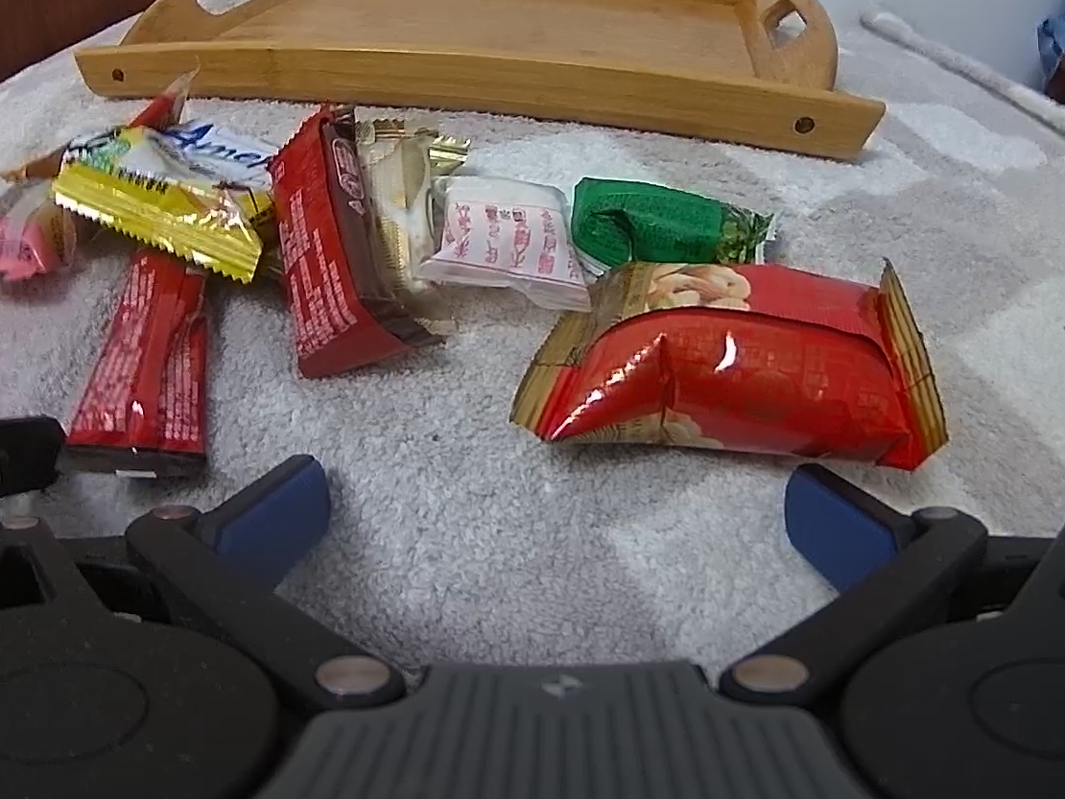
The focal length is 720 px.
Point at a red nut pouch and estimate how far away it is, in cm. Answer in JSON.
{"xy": [751, 359], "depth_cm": 14.2}
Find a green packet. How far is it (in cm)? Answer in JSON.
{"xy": [623, 221], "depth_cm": 19.6}
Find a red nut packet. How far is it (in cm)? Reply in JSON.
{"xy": [138, 420], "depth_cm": 14.4}
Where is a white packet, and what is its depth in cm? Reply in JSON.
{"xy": [506, 229], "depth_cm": 18.9}
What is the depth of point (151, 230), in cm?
17.5
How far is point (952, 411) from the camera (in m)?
0.173
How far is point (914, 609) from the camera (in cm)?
6.6
